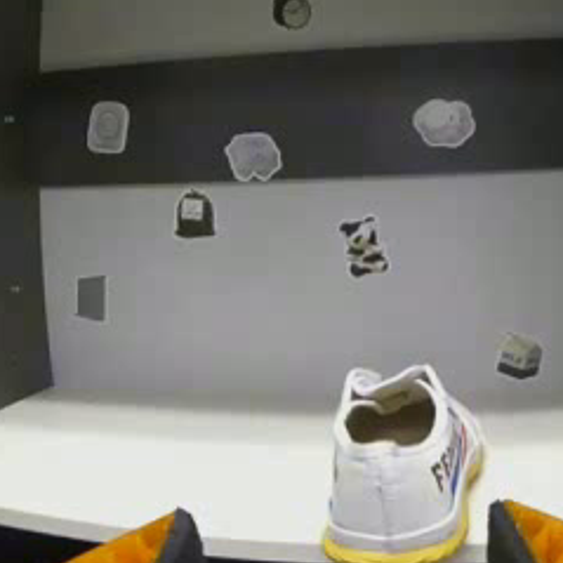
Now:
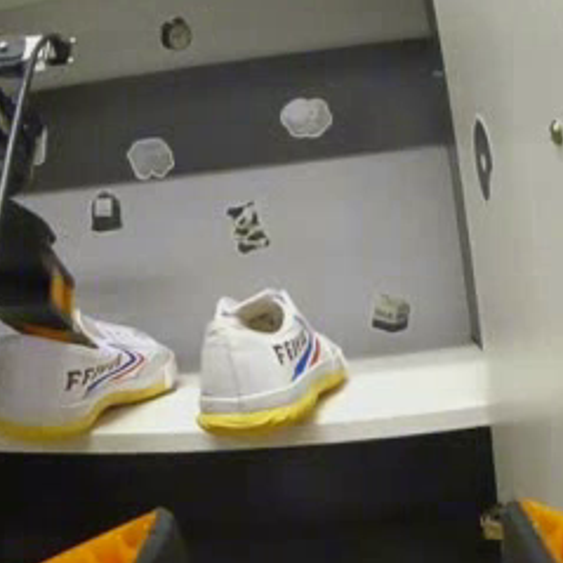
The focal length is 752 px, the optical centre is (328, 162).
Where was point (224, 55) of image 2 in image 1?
[349, 39]
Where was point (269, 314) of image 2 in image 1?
[416, 405]
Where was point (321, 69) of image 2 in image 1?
[464, 66]
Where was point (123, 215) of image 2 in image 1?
[215, 221]
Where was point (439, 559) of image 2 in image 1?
out of view
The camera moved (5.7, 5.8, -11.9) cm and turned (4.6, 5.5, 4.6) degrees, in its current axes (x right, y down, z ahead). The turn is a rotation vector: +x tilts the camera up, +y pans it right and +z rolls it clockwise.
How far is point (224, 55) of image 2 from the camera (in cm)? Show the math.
Same point in image 1: (349, 39)
Lens distortion: too large to triangulate
Estimated depth ~ 77.4 cm
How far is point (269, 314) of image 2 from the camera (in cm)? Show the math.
Same point in image 1: (416, 405)
Lens distortion: too large to triangulate
Estimated depth ~ 49.4 cm
